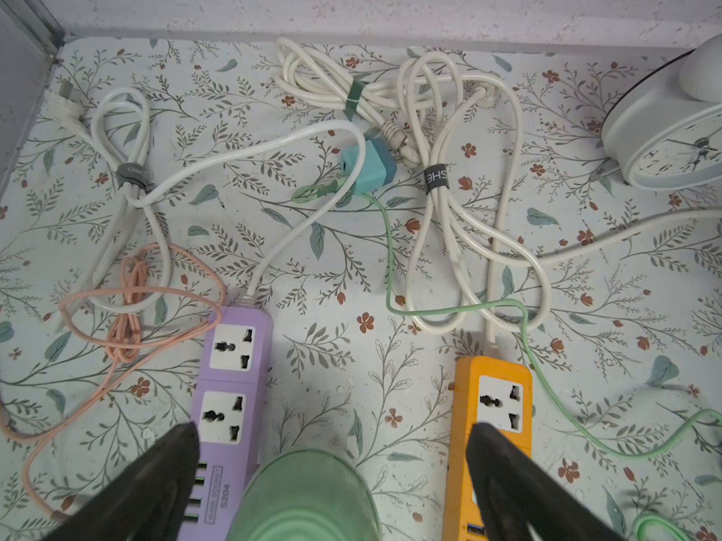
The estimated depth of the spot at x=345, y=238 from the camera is 30.1 cm.
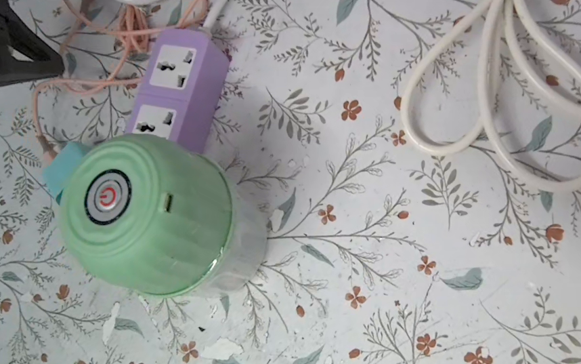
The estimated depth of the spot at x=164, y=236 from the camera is 26.5 cm.
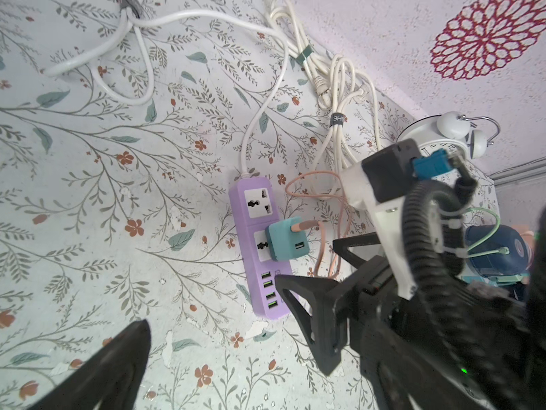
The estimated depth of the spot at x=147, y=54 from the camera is 28.2 cm.
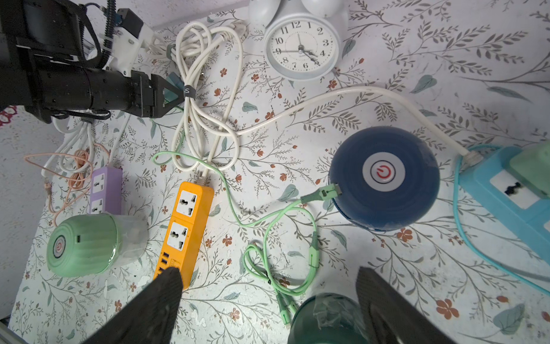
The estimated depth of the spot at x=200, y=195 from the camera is 31.9 cm.
